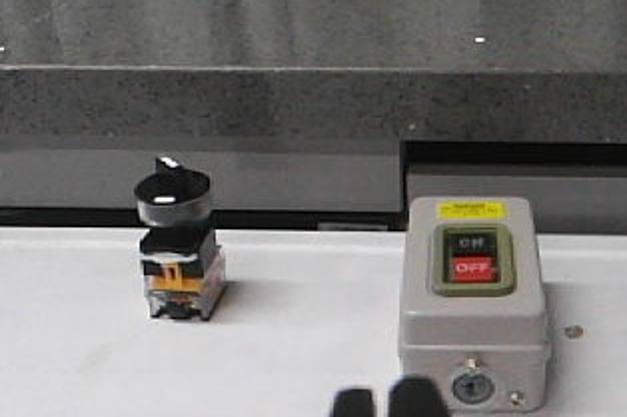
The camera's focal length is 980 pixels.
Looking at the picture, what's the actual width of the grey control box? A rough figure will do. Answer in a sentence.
Width-wise, the grey control box comes in at 5 cm.
